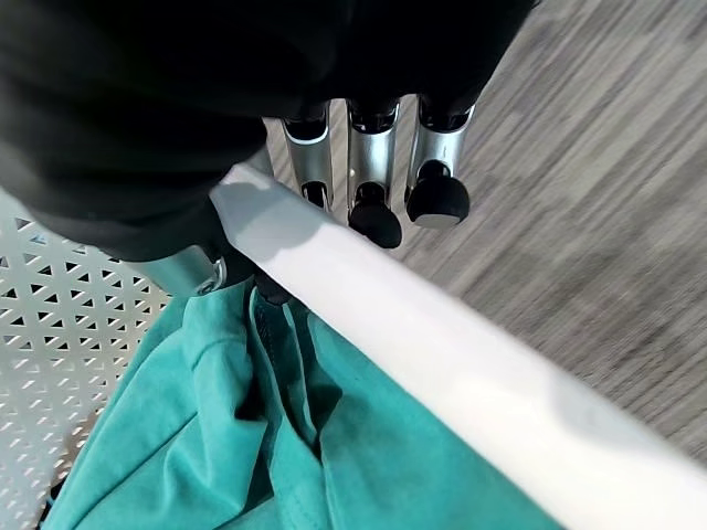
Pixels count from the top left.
- Give me the depth of the point at (125, 459). No need to be exact. Tell me briefly.
- 12 centimeters.
- What's the depth to the point at (343, 385)? No need to be exact. Tell me briefly.
- The point at (343, 385) sits about 11 centimeters away.
- Please report the distance between the lens and the point at (424, 223). No need to be exact. Tell me briefly.
- It's about 13 centimeters away.
- In this picture, how far from the camera is the point at (443, 203)? No need to be exact. Tell me briefly.
- 12 centimeters from the camera.
- please estimate depth for the point at (400, 360)
No need to be exact. Tell me briefly.
- About 7 centimeters from the camera.
- Is the separation between the point at (326, 178) and the camera under 36 centimeters?
- yes
